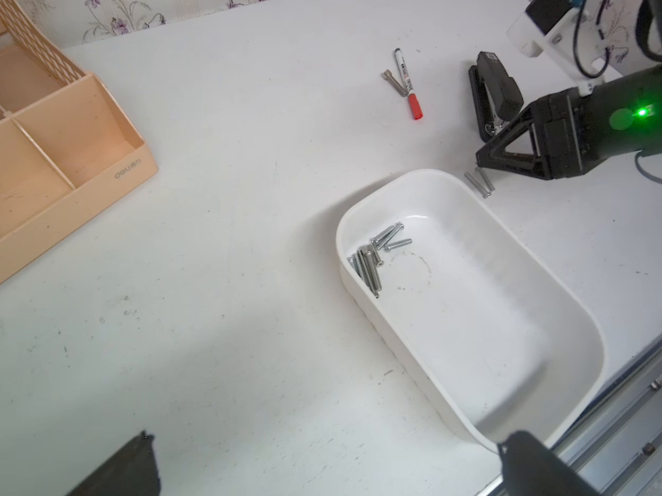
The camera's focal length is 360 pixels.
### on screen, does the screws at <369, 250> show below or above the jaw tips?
Above.

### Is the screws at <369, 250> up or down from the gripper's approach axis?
Down.

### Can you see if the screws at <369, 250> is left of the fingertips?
No.

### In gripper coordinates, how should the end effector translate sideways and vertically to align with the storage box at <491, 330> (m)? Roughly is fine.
0.16 m right; 0.15 m down.

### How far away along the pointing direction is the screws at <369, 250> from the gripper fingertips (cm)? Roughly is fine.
29 cm.

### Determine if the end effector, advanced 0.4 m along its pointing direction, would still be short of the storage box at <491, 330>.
No.

